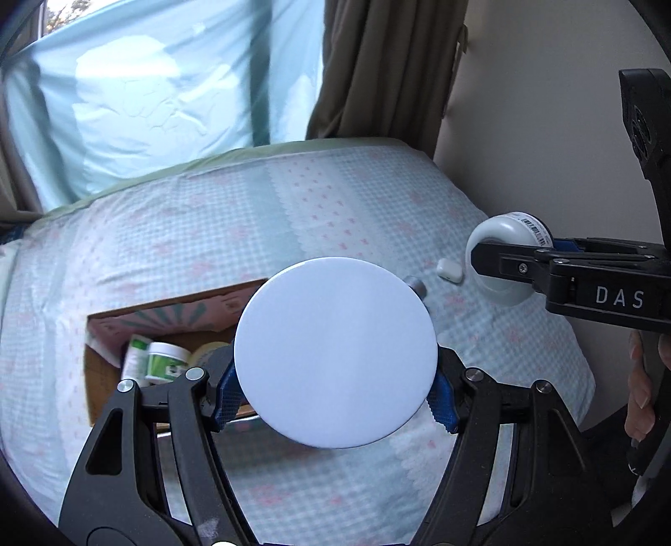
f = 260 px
> Tell me the distance from the viewpoint to the round white-lidded jar at x=336, y=353. [m]
0.076
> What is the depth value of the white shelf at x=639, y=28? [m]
Not visible
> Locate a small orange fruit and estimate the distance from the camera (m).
Can't see any small orange fruit
> Estimate the distance between the camera and point x=423, y=346. [m]
0.078
